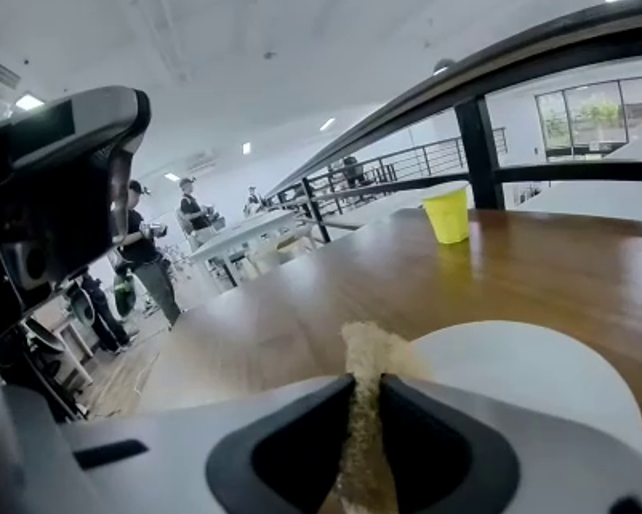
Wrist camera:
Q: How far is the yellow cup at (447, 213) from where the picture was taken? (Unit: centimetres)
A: Maybe 29.2 centimeters.
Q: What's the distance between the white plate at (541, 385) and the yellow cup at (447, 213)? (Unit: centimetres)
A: It comes to 25.0 centimeters.
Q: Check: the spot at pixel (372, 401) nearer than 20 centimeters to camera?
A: Yes
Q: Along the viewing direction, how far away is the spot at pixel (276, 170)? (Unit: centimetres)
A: 449.0 centimeters, roughly.
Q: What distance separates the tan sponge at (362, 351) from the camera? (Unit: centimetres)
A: The depth is 11.1 centimeters.
